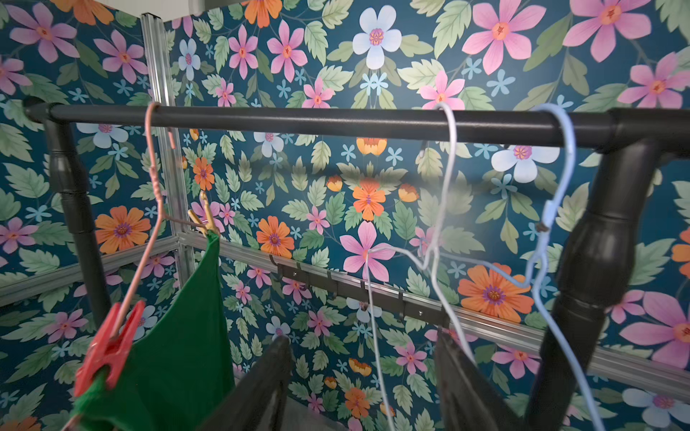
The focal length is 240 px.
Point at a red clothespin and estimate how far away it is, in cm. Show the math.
Location: (109, 351)
Opposite edges: (93, 340), (126, 357)
Apparent span = √((126 - 93)² + (357 - 340)²) = 37 px
Real span ≈ 2.2 cm
Depth = focal length · real span / apparent span = 240 · 2.2 / 37 = 14.3 cm
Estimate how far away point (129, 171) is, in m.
0.623
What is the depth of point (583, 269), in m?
0.145
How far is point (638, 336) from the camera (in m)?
0.357
